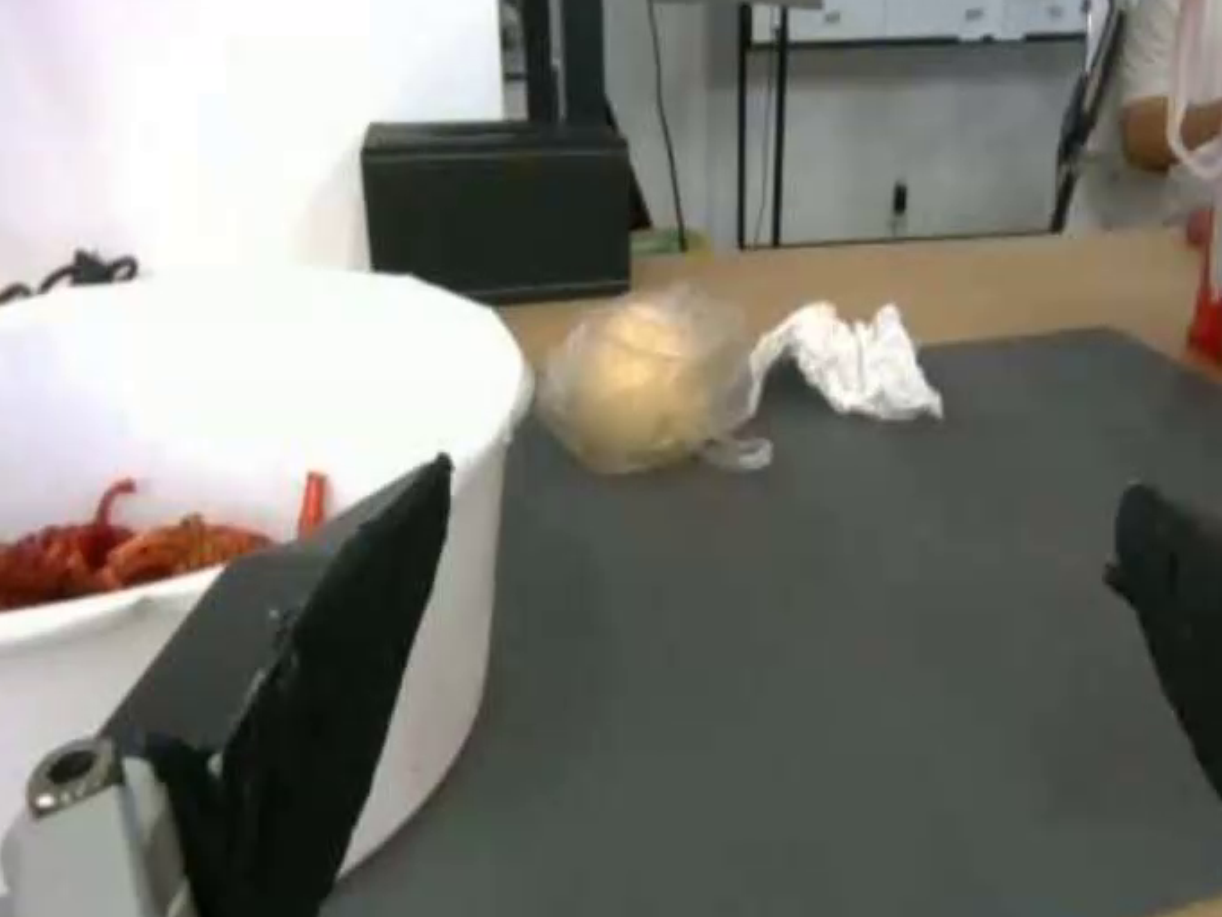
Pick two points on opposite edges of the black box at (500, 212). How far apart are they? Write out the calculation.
Actual size ≈ 19.7 cm
Edge pixels: (366, 212), (628, 212)
Apparent size = 628 − 366 = 262 px
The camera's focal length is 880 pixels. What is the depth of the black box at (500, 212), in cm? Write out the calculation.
Distance = focal length × actual size ÷ apparent size = 880 × 19.7 ÷ 262 = 66.2 cm
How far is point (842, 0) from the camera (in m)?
2.950
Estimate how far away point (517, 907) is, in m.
0.252
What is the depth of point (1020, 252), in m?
0.872
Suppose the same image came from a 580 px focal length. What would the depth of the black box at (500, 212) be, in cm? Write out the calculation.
Distance = focal length × actual size ÷ apparent size = 580 × 19.7 ÷ 262 = 43.6 cm
